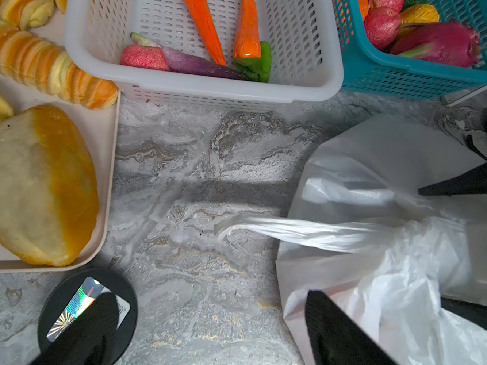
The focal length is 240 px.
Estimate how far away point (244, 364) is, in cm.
25.3
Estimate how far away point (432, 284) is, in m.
0.186
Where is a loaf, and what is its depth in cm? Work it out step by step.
Pixel: (19, 55)
Endpoints: (14, 79), (34, 35)
Apparent size = sqrt((34 - 14)**2 + (79 - 35)**2) = 48 px
Actual size ~ 5.0 cm
Depth = focal length * actual size / apparent size = 240 * 5.0 / 48 = 25.0 cm
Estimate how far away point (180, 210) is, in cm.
28.3
